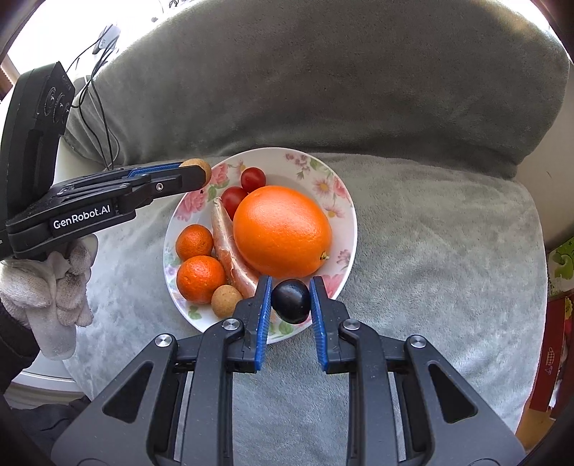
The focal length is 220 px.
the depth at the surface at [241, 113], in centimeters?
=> 22.8 cm
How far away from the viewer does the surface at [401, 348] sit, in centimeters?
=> 6.5 cm
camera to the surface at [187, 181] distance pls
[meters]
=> 0.144 m
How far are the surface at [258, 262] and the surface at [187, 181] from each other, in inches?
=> 3.0 in
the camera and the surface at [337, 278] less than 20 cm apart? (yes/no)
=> yes
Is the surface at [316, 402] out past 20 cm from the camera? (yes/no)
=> no
